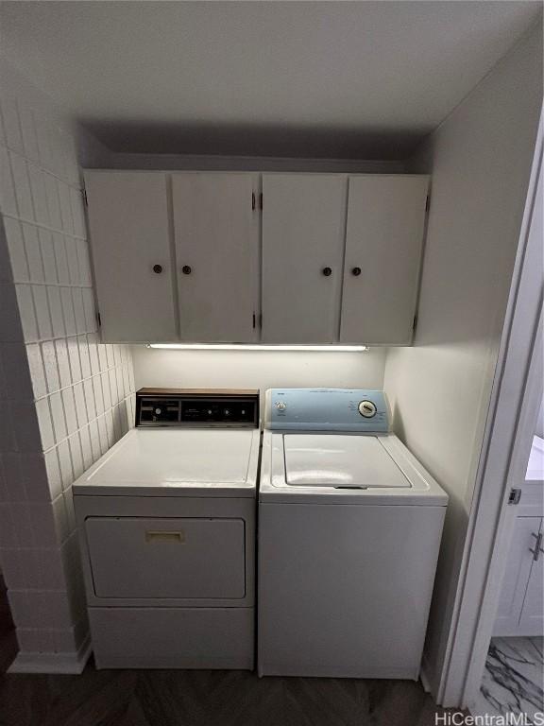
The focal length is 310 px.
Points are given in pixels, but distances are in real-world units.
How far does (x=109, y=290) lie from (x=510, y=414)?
1719 mm

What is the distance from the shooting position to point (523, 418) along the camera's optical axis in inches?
40.3

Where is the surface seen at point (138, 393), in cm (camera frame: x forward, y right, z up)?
(175, -75, -17)

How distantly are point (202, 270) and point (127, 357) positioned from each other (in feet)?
2.51

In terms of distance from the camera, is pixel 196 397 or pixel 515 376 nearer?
pixel 515 376

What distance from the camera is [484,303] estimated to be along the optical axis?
3.47ft

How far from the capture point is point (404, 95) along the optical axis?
46.1 inches

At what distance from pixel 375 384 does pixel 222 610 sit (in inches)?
55.1

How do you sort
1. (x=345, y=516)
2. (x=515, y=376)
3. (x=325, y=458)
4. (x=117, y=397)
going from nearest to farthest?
(x=515, y=376) → (x=345, y=516) → (x=325, y=458) → (x=117, y=397)

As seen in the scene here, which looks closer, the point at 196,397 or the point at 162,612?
the point at 162,612

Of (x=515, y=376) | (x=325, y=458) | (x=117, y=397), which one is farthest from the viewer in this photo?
(x=117, y=397)

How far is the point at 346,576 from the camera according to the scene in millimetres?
1245

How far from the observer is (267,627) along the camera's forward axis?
1.30 m

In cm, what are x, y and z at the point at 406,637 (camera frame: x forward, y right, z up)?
(130, 56, -114)

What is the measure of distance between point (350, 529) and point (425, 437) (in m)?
0.57

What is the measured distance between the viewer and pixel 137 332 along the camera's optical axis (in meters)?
1.55

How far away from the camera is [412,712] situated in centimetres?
126

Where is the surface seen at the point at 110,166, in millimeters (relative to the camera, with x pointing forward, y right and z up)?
(1647, -851, 1035)

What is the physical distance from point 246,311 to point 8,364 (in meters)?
0.95

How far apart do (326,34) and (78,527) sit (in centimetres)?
186

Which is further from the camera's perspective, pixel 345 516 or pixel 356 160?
pixel 356 160

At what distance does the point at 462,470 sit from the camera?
1168mm

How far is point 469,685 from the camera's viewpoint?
1.25m
